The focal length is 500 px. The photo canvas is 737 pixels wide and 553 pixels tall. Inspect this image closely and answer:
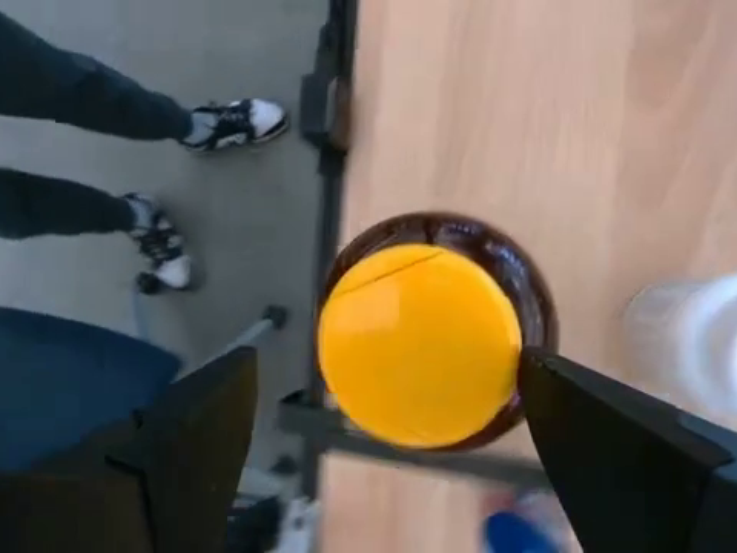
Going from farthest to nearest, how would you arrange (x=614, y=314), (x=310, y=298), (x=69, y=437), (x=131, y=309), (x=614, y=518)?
(x=131, y=309) → (x=310, y=298) → (x=69, y=437) → (x=614, y=314) → (x=614, y=518)

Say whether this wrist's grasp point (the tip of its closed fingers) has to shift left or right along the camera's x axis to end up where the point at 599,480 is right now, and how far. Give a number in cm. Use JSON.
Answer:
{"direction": "right", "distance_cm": 3.1}

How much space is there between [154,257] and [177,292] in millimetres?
111

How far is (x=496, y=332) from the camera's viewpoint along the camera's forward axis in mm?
109

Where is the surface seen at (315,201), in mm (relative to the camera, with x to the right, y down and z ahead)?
(-132, -184, 1231)

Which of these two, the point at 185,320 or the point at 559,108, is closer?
the point at 559,108

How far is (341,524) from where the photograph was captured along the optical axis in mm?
409

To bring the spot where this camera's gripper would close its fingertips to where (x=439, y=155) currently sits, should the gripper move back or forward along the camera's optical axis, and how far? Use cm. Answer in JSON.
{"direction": "forward", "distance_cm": 13.6}

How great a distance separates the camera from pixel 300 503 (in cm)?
41.2

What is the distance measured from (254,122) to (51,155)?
0.673 meters

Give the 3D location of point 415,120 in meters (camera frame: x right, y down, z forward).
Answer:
(0.023, -0.077, 0.249)

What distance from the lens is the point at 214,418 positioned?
78 millimetres

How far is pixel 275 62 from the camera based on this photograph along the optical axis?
4.105 feet

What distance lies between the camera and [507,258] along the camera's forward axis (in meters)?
0.132

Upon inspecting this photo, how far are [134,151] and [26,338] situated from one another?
692mm

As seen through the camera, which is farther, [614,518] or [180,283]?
[180,283]

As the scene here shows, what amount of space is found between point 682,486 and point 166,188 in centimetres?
139.9

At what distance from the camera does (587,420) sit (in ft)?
0.272

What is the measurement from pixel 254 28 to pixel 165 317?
2.578ft

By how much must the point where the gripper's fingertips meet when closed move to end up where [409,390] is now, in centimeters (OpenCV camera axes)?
(0.3, 0.6, 0.3)

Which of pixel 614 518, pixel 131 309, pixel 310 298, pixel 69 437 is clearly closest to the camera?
pixel 614 518

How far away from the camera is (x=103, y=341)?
0.814m

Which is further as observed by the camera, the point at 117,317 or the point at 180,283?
the point at 117,317

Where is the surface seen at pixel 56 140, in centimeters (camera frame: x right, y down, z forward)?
(-90.2, -39.3, 139.3)

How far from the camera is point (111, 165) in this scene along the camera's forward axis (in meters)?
1.348

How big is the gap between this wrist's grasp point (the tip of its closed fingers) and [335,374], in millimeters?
15

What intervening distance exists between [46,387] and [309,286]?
0.602 metres
